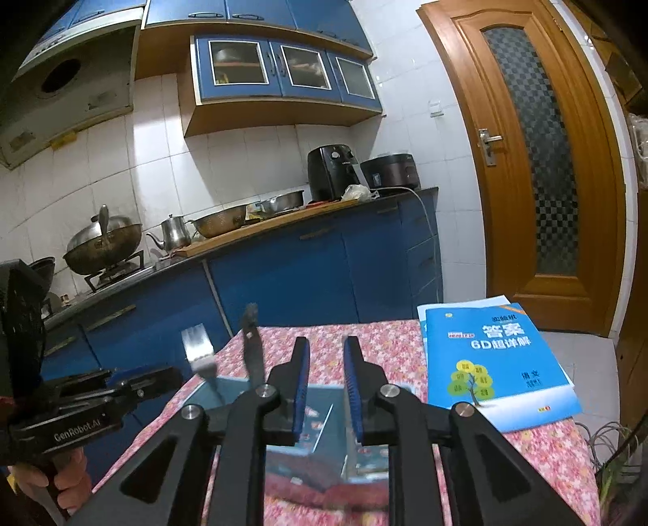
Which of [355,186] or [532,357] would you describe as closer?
[532,357]

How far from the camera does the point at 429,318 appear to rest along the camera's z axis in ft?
1.354

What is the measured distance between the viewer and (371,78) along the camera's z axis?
3.858 ft

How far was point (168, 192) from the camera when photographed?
2.917ft

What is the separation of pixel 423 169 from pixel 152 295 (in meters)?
1.440

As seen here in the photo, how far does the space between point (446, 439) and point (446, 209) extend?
1.454 metres

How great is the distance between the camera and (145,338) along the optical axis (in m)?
0.488

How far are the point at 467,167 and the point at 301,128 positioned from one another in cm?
96.9

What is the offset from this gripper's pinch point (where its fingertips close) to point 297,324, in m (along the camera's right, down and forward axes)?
(-0.088, 0.102, 0.659)

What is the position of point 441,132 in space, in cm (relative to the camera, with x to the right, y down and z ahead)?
(64.5, -82.6, 108.2)

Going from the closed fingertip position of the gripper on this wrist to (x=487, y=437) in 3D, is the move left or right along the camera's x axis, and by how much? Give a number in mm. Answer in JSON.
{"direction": "right", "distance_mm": 47}

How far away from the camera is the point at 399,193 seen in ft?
3.470

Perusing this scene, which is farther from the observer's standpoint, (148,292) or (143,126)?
(143,126)

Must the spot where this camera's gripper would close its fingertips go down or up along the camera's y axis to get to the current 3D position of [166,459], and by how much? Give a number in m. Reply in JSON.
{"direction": "down", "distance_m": 0.017}

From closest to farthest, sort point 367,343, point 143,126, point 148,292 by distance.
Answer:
point 367,343 → point 148,292 → point 143,126

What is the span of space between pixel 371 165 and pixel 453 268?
78.2 centimetres

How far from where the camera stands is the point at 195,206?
3.214 ft

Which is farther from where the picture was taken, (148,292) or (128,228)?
(128,228)

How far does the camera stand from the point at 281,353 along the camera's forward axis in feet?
1.434

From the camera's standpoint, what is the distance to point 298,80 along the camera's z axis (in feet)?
2.862

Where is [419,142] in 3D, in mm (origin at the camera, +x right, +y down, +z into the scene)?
(552, -814, 1213)

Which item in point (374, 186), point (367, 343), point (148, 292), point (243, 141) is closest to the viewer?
point (367, 343)

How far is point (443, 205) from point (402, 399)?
145.3cm

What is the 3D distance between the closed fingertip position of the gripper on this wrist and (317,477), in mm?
97

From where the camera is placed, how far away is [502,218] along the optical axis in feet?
3.106

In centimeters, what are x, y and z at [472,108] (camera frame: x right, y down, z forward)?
(70.0, -82.0, 80.8)

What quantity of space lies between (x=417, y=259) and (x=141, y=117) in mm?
1550
